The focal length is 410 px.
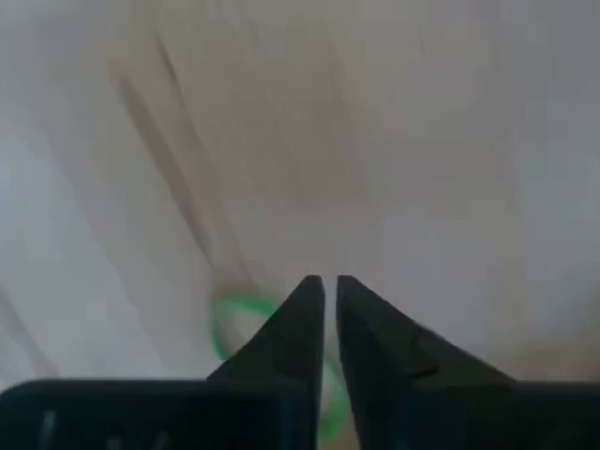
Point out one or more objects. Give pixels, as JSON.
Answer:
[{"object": "green rubber band", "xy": [230, 318]}]

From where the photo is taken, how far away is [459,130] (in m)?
0.12

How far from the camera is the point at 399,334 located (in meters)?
0.07

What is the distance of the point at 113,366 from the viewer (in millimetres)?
161

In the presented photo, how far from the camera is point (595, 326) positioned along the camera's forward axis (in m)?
0.15

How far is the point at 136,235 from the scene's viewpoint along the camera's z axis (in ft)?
0.45

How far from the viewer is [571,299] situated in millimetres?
148

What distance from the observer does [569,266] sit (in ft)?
0.47

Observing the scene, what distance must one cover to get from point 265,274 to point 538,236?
9.3 cm

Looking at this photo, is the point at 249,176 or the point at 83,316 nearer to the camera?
the point at 249,176

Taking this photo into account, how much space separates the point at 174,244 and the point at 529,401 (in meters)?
0.12

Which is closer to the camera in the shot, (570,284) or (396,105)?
(396,105)

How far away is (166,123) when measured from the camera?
4.88 inches

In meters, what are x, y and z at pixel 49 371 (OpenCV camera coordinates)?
(-0.104, 0.061, 0.162)

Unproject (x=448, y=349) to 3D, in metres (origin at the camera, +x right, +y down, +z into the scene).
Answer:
(0.024, 0.020, 0.066)

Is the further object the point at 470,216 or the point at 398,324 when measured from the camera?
the point at 470,216

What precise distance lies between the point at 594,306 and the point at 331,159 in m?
0.11
